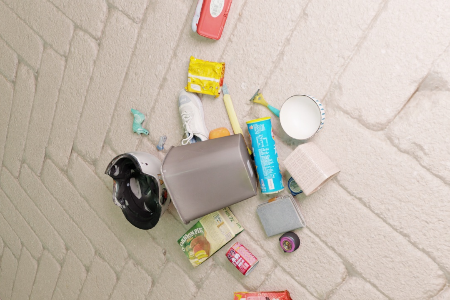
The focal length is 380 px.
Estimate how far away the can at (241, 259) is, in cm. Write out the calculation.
Edges: (230, 247), (252, 270)
Actual span parallel to the image plane ≈ 10.2 cm
Apparent span = √((252 − 230)² + (270 − 247)²) = 32 px
Depth = focal length × actual span / apparent span = 380 × 10.2 / 32 = 121.1 cm
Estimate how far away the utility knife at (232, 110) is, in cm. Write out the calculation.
Edges: (224, 80), (242, 133)
Actual span parallel to the image plane ≈ 17.0 cm
Apparent span = √((242 − 224)² + (133 − 80)²) = 56 px
Depth = focal length × actual span / apparent span = 380 × 17.0 / 56 = 115.4 cm
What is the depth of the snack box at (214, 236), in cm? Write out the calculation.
Edges: (184, 253), (233, 214)
Actual span parallel to the image plane ≈ 21.0 cm
Apparent span = √((233 − 184)² + (253 − 214)²) = 63 px
Depth = focal length × actual span / apparent span = 380 × 21.0 / 63 = 126.7 cm
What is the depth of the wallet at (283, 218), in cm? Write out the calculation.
Edges: (260, 220), (299, 209)
Actual span parallel to the image plane ≈ 11.8 cm
Apparent span = √((299 − 260)² + (220 − 209)²) = 41 px
Depth = focal length × actual span / apparent span = 380 × 11.8 / 41 = 109.4 cm
